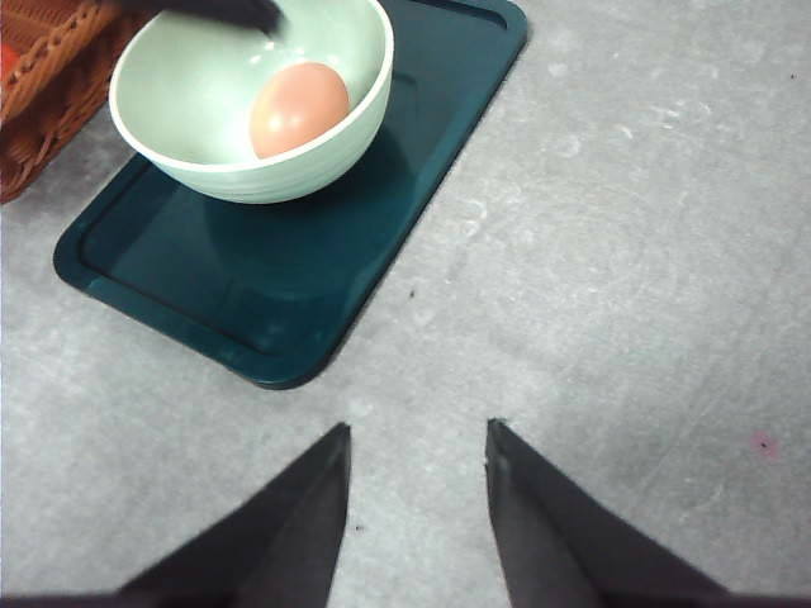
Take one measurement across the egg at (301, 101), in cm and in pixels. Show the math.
Physical span ~ 5.2 cm
Edges: (250, 128), (343, 81)
Span in the image = sqrt((343 - 250)**2 + (128 - 81)**2) = 104 px
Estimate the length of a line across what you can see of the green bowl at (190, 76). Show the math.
Physical span ~ 12.4 cm
Edges: (109, 101), (387, 101)
Span in the image = 387 - 109 = 278 px
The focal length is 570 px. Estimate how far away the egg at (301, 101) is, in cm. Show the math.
Distance = focal length * physical span / span in the image = 570 * 5.2 / 104 = 28.5 cm
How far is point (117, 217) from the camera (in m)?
0.308
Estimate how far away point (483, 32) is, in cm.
34.2
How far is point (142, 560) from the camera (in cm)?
23.1
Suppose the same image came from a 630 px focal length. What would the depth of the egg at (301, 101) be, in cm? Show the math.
Distance = focal length * physical span / span in the image = 630 * 5.2 / 104 = 31.5 cm
